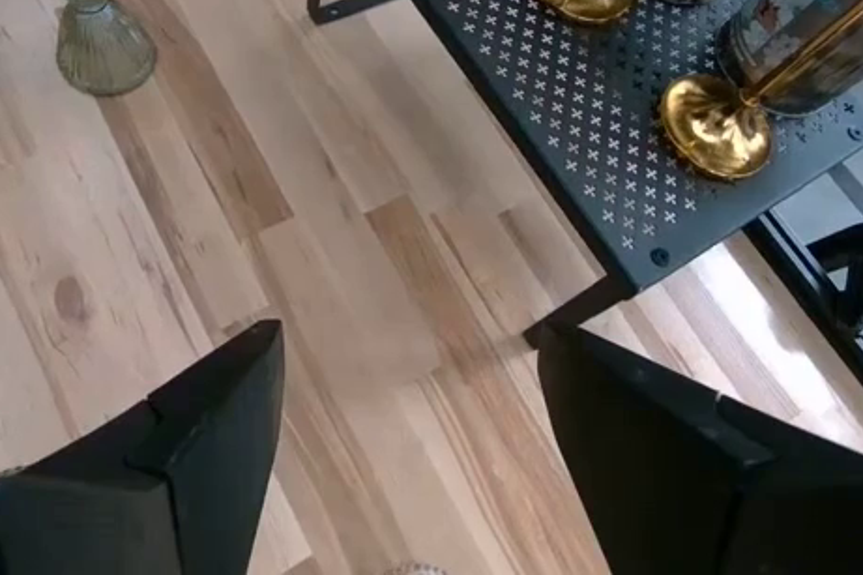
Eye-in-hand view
Operator: Would it be wrong to say the brass cup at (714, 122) is in the right half of the picture?
Robot: no
Operator: For a grab at the centre of this view, which way should the robot correct to get the brass cup, left or right?
Robot: right
